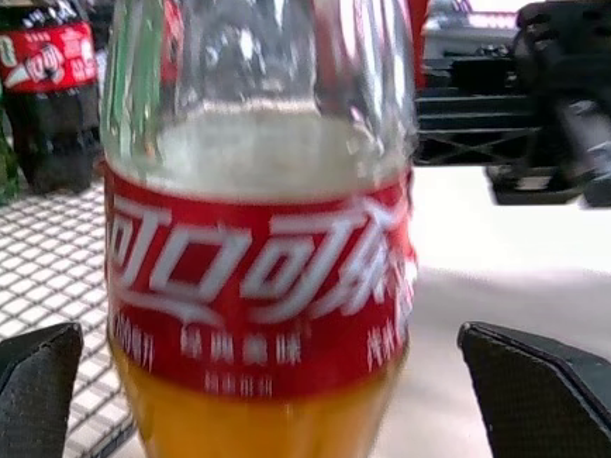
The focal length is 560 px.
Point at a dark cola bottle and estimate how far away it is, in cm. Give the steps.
Pixel: (35, 16)
Endpoints: (3, 84), (96, 66)
Size in the image = √((96 − 3)² + (84 − 66)²) = 95 px
Real size ≈ 5.7 cm
Distance from the camera = focal length × real size ÷ size in the image = 560 × 5.7 ÷ 95 = 33.6 cm
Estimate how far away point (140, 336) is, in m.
0.091
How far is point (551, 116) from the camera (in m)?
0.176
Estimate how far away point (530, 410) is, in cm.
8.2
